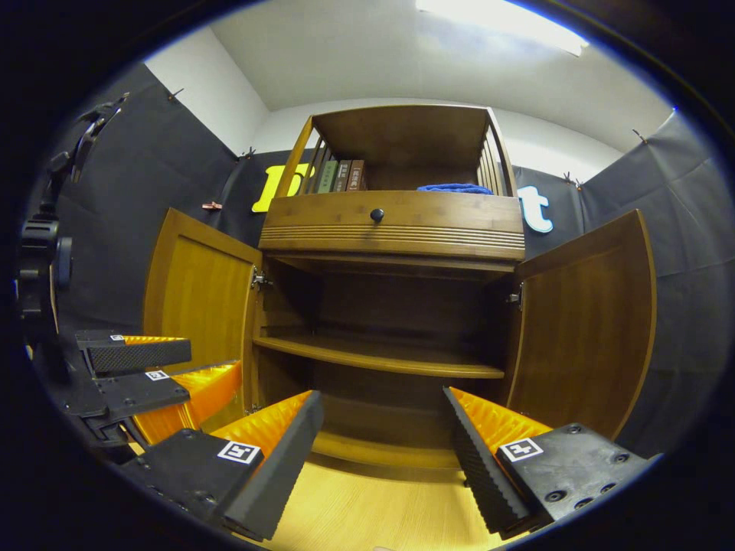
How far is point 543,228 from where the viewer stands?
908 millimetres

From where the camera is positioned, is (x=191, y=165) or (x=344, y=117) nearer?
(x=344, y=117)

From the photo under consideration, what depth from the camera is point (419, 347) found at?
67.7 cm

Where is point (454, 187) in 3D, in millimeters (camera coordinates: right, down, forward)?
(207, -244, 533)

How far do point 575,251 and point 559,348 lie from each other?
0.146m

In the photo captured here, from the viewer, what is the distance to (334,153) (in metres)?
0.879

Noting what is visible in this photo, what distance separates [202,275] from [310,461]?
58.7cm

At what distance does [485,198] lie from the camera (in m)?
0.430

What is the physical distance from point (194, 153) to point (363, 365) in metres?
1.225

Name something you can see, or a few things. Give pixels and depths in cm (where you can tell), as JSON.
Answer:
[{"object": "dark knob", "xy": [376, 216], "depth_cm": 45.5}, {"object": "blue cloth", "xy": [454, 187]}]

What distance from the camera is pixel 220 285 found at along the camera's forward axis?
0.403m

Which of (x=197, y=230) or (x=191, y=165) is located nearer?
(x=197, y=230)

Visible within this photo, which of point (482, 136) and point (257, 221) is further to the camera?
point (257, 221)

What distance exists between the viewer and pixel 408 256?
0.448 m

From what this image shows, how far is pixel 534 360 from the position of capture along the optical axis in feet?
0.963

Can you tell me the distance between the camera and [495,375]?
0.381 metres

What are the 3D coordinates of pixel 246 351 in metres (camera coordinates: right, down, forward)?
(-0.270, 0.189, 0.477)

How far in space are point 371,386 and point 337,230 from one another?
2.055 ft
